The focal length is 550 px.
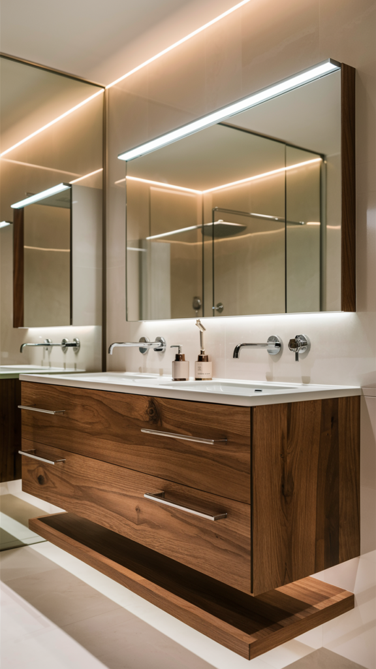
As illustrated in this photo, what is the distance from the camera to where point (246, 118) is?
1981 mm

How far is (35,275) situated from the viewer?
2666 mm

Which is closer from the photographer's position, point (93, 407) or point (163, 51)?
point (93, 407)

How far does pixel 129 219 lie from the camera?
2.62 meters

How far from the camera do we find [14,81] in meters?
2.60

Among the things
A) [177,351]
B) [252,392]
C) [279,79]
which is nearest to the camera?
[252,392]

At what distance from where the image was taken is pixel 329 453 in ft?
5.01

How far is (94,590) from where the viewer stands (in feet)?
7.36

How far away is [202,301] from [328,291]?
0.63m

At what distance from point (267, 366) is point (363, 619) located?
824 millimetres

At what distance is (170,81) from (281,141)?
864 millimetres

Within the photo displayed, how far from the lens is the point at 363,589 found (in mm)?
1643

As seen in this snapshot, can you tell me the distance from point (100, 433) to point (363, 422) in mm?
875

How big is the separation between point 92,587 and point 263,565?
1203 millimetres

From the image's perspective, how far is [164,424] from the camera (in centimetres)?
162

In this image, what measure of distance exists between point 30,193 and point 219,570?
6.52 ft

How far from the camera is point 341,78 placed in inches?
64.4

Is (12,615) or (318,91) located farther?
(12,615)

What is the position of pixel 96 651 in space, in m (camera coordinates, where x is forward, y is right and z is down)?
(1.82, -0.30, 1.04)

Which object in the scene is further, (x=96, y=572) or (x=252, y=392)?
(x=96, y=572)

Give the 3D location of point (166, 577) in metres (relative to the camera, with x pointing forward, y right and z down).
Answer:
(1.75, -0.07, 0.77)

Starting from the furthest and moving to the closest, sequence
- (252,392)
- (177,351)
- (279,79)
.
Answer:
(177,351) > (279,79) > (252,392)

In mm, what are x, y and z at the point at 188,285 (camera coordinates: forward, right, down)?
(2268, 1, -200)
